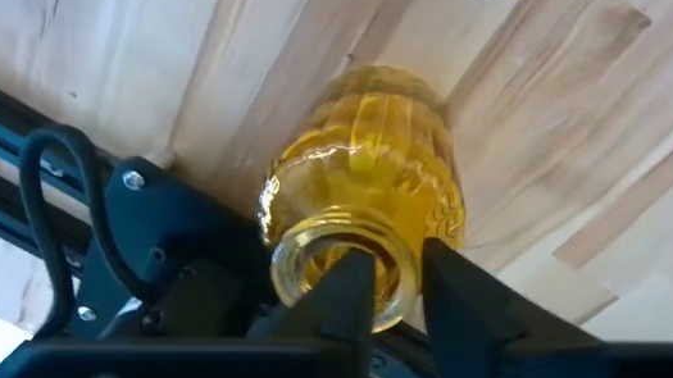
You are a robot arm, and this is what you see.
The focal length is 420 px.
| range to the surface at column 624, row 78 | 15 cm. |
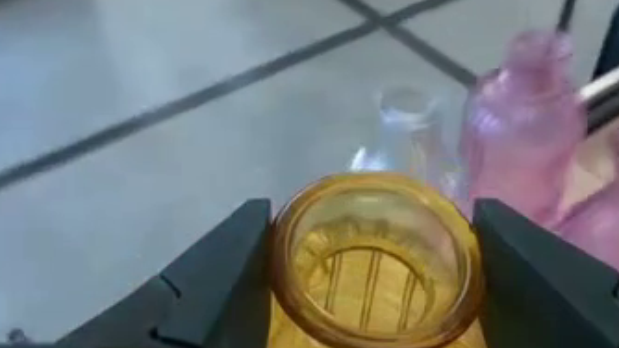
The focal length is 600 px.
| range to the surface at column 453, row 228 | 10 cm. |
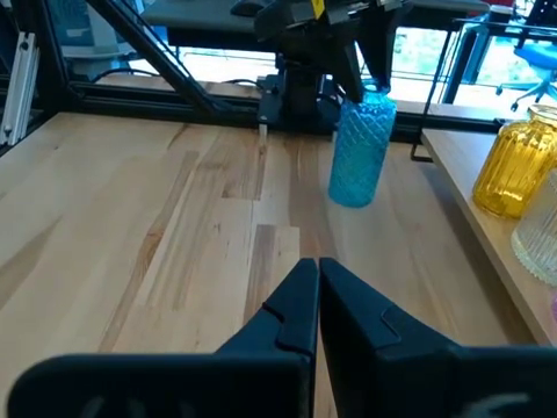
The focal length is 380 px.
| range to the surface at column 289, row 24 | 29 cm. |
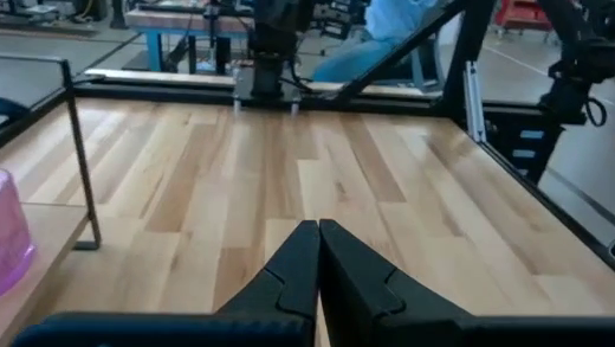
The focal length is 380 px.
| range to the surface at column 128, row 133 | 58 cm. |
